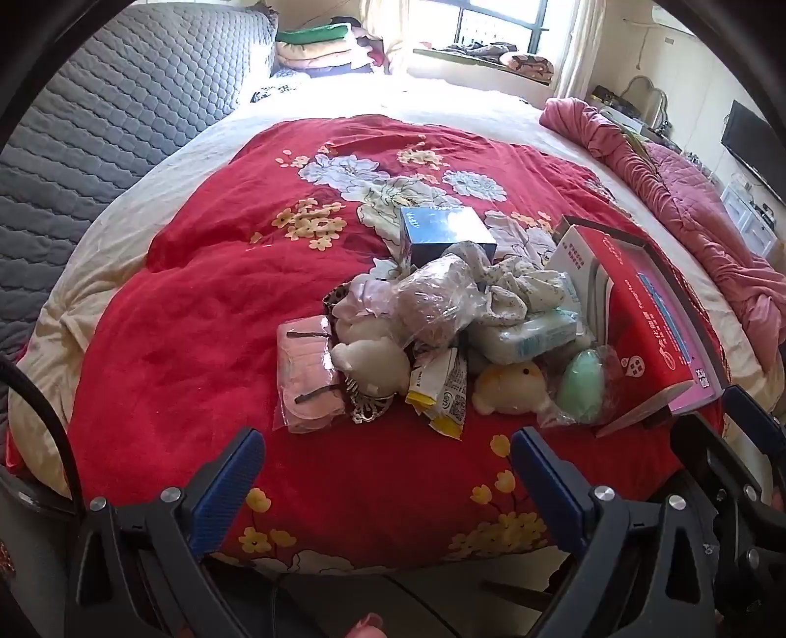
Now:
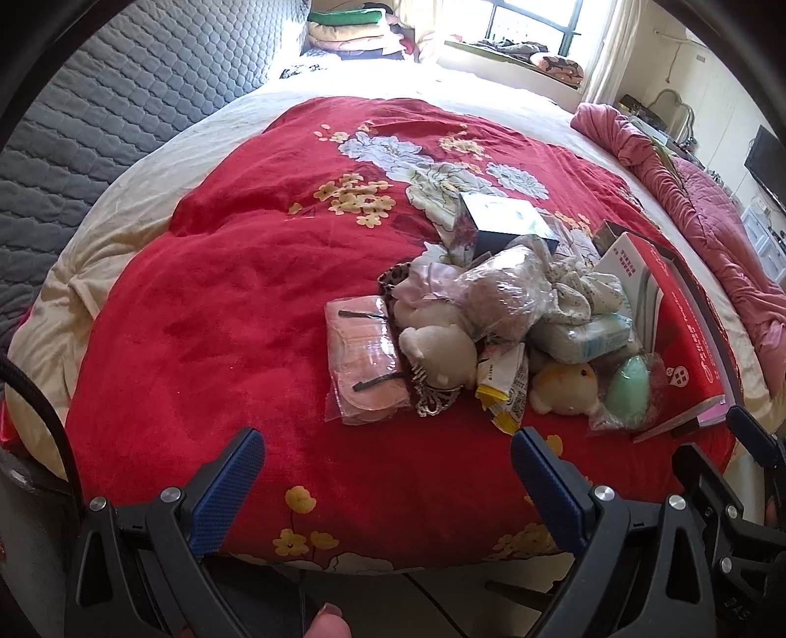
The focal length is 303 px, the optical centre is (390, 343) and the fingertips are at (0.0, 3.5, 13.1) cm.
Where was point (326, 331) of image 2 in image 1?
[277, 352]
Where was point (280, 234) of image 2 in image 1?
[240, 264]
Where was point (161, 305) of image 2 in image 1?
[140, 337]
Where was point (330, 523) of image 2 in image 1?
[284, 522]
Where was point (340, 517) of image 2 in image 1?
[293, 516]
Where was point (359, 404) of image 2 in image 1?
[300, 414]
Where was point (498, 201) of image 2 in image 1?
[438, 212]
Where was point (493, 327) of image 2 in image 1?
[415, 337]
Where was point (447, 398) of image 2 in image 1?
[383, 405]
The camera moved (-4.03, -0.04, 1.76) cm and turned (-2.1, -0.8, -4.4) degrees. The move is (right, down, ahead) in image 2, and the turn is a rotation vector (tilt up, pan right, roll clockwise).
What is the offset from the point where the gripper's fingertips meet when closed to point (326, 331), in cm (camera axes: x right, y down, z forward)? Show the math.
In image 1: (277, 352)
Lens distortion: too large to triangulate
Depth by eye ≈ 22.0 cm
Right of the camera = (x - centre x) · depth / focal length = (326 - 390) · 22.0 / 303 = -4.6 cm
Down from the camera = (y - centre y) · depth / focal length = (331 - 343) · 22.0 / 303 = -0.9 cm
Offset = (right, down, depth) - fingertips = (-4.6, -0.9, 22.0) - (0.0, 3.5, 13.1) = (-4.6, -4.4, 8.9) cm
Between the fingers? no
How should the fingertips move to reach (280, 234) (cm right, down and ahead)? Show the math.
In image 1: (240, 264)
Lens distortion: too large to triangulate
Depth by eye ≈ 25.2 cm
Right of the camera ≈ -10.1 cm
Down from the camera ≈ -10.0 cm
Offset = (right, down, depth) - fingertips = (-10.1, -10.0, 25.2) - (0.0, 3.5, 13.1) = (-10.1, -13.5, 12.1) cm
Between the fingers? no
